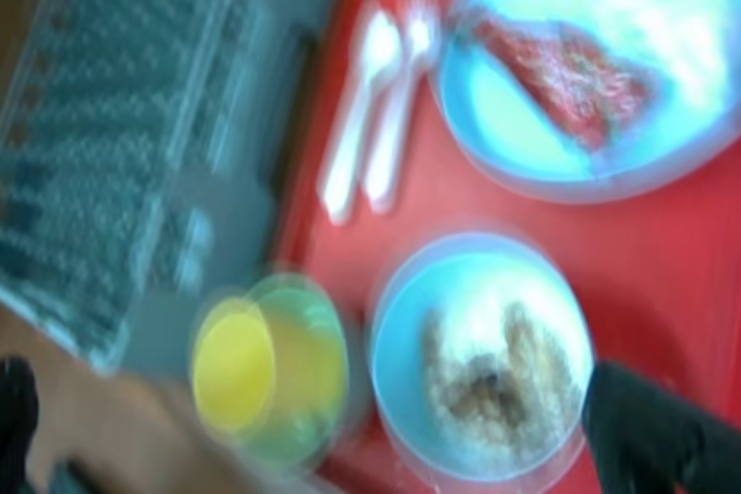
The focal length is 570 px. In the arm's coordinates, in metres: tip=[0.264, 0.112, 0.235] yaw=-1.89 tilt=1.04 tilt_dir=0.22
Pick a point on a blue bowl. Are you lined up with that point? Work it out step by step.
Blue bowl: at (475, 272)
Going straight down, the gripper lands at: (656, 405)
Error right in the image ≈ -0.076 m
Error up in the image ≈ 0.072 m
Image right, in the arm's axes = (cos(yaw), sin(yaw)) = (cos(-1.89), sin(-1.89)) = (-0.314, -0.949)
Image up, in the arm's axes = (-sin(yaw), cos(yaw)) = (0.949, -0.314)
Move = error right * image right + error up * image up = -0.076 * (-0.314, -0.949) + 0.072 * (0.949, -0.314) = (0.092, 0.050) m
New position = tip + move = (0.264, 0.112) + (0.092, 0.050) = (0.356, 0.162) m
Distance to move = sqrt(0.092^2 + 0.050^2) = 0.105 m
Lined up (within 0.02 m)? 0.105 >= 0.02, so no
